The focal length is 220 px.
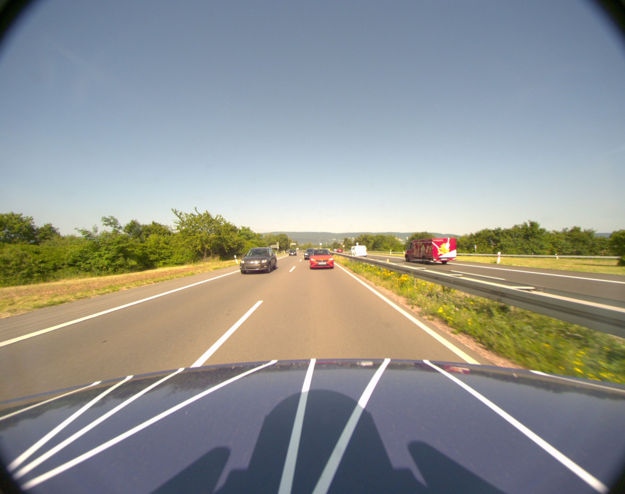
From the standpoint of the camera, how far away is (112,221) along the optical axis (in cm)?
2612

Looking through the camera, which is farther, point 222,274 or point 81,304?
point 222,274

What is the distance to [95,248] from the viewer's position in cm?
2449

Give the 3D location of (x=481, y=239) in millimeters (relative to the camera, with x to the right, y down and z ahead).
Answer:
(44407, -2605, 58240)

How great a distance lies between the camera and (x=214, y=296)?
798cm

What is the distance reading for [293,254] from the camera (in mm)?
48557

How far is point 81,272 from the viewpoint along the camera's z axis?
76.0 feet

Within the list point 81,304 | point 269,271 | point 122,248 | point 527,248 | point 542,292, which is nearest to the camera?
point 81,304

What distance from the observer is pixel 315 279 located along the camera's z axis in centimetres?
1143

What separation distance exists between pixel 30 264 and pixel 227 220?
21.3 metres

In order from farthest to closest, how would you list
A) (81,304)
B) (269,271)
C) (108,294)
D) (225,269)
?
(225,269)
(269,271)
(108,294)
(81,304)

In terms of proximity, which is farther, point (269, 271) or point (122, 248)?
point (122, 248)

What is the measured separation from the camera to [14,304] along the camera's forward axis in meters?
8.42

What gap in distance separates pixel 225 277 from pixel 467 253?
17.2 metres

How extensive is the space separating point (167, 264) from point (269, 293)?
3350cm

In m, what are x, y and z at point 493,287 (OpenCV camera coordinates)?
(7.71, 1.64, 9.43)

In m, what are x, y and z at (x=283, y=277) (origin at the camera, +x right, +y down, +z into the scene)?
(-1.73, 1.58, 12.48)

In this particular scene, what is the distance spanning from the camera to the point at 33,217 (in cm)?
3517

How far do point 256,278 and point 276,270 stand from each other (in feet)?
14.0

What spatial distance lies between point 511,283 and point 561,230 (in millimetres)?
62290

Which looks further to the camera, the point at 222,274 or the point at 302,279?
the point at 222,274

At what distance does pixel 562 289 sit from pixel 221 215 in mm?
37973

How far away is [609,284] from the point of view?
30.9 feet
